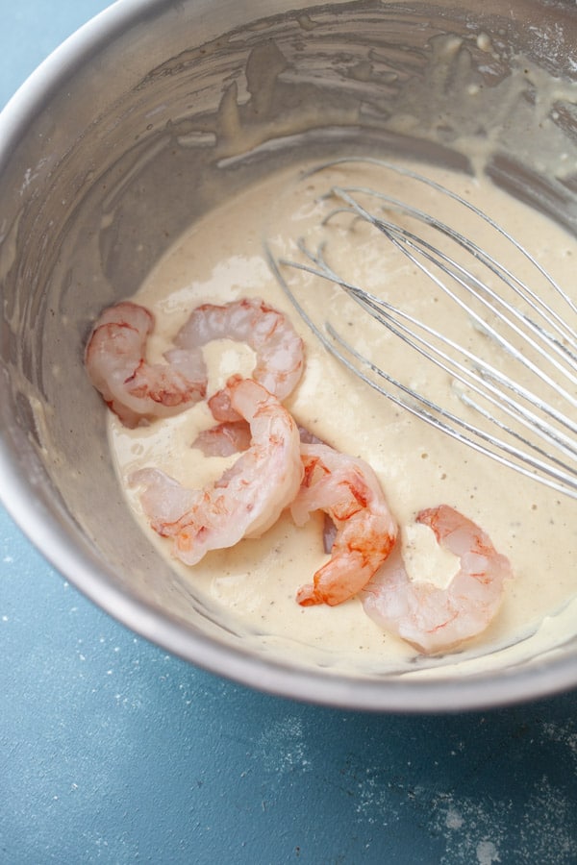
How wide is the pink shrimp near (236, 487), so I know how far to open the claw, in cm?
About 3.7 cm
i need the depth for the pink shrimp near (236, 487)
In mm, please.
About 345 mm
